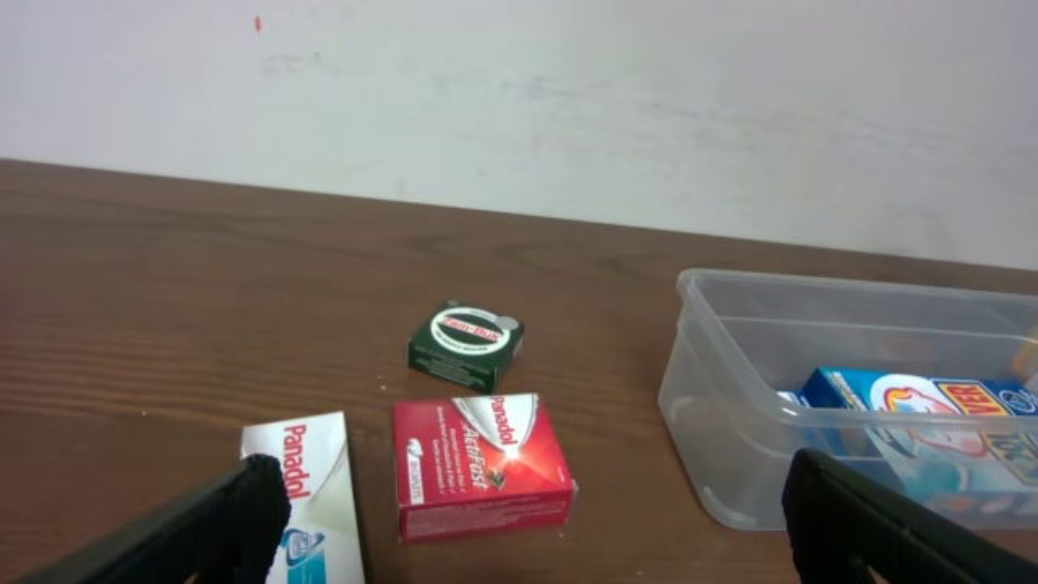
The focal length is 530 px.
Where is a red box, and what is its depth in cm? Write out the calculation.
Location: (484, 480)
Opposite edges: (397, 472), (564, 461)
Span in pixels = √((564 − 397)² + (472 − 461)²) = 167 px
Physical span ≈ 8.5 cm
Distance from the camera = focal length × physical span / span in pixels = 530 × 8.5 / 167 = 27.0 cm
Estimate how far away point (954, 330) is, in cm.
38.3
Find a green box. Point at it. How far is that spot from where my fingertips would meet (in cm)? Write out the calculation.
Where the fingertips would meet: pixel (518, 480), depth ≈ 9.5 cm
Green box: pixel (463, 346), depth ≈ 35.8 cm
Forward = object depth − fingertip depth = 35.8 − 9.5 = 26.3 cm
Right of the fingertips ≈ -4.0 cm
Down from the fingertips ≈ 0.2 cm
Straight-line distance = √(forward² + right² + down²) = √(26.3² + (-4.0)² + 0.2²) = 26.6 cm
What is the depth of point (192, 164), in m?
0.57
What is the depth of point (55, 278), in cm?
39.8
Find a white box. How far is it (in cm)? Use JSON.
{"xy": [318, 550], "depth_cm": 22.1}
